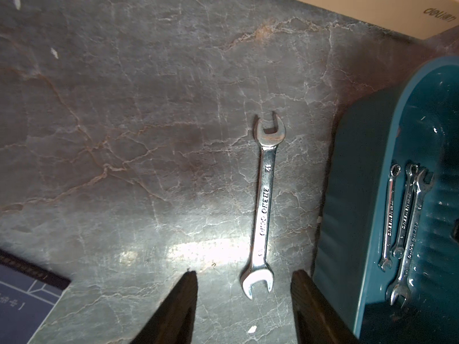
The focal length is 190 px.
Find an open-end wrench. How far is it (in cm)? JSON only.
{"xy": [398, 289], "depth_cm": 21.6}
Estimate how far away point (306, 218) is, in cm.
18.3
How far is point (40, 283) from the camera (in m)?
0.126
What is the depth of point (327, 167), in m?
0.182
